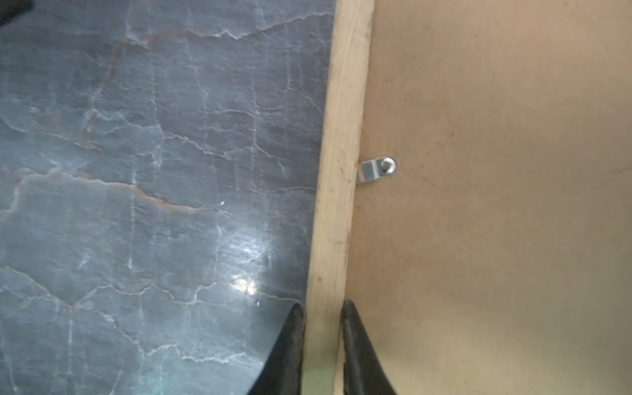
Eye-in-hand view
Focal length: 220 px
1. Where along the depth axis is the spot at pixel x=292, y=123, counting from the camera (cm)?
10.4 centimeters
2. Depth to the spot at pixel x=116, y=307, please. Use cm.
10.5 centimeters
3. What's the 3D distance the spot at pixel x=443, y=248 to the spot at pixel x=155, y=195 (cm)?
13.7 centimeters
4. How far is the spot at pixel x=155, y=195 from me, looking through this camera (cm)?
10.3 centimeters
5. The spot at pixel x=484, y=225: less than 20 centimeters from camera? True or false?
true
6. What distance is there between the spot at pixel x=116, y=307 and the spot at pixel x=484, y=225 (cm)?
17.8 centimeters
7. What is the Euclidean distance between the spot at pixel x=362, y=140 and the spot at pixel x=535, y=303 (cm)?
11.3 centimeters
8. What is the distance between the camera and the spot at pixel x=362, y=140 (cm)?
10.4 centimeters
